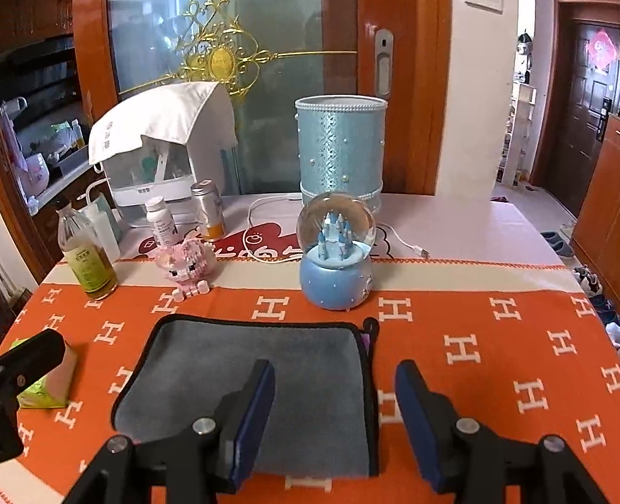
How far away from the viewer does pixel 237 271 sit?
0.500 m

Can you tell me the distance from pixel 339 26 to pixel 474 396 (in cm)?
70.5

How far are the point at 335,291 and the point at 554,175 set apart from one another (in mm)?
3216

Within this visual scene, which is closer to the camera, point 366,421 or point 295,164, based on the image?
point 366,421

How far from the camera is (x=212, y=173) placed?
626 millimetres

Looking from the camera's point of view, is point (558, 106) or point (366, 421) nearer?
point (366, 421)

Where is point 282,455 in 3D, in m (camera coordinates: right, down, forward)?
(-0.029, 0.190, 0.242)

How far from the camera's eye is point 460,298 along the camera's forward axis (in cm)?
41.2

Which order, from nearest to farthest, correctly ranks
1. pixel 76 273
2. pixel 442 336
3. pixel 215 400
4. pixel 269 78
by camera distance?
pixel 215 400 → pixel 442 336 → pixel 76 273 → pixel 269 78

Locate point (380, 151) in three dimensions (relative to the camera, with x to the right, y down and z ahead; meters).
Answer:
(0.102, -0.152, 0.434)

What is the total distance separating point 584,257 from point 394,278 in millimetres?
1995

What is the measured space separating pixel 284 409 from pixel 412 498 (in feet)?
0.529

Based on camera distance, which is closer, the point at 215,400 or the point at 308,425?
the point at 308,425

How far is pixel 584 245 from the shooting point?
1.467 m

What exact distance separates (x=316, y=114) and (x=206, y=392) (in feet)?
1.242

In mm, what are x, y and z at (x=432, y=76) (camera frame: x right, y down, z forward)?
(247, -381, 535)

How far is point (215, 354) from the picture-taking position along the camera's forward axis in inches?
13.97

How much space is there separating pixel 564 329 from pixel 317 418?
0.390 meters

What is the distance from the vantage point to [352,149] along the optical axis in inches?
16.04

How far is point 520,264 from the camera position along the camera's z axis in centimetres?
46.3

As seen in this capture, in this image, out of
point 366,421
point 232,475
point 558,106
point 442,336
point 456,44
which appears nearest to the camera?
point 232,475

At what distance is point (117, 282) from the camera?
501mm

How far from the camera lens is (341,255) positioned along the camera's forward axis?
14.93 inches
